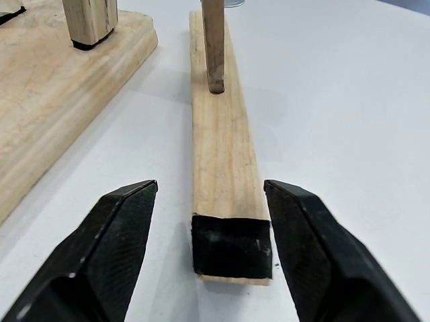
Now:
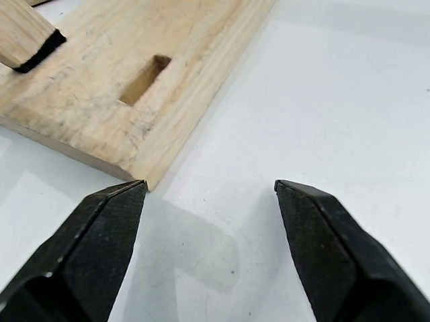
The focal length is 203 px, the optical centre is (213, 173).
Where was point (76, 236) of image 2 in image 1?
on the gripper
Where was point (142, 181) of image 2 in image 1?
on the gripper
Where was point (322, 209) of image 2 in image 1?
on the gripper
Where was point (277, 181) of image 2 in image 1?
on the gripper
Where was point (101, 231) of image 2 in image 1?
on the gripper
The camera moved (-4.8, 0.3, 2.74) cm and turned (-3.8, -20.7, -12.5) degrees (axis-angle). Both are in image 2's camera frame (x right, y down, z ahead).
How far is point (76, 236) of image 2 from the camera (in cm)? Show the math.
Match in image 1: it moves with the camera, so can't triangulate
Depth by eye ~ 5.6 cm
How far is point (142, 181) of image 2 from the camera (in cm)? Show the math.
Match in image 1: it moves with the camera, so can't triangulate
Depth by eye ~ 9.4 cm
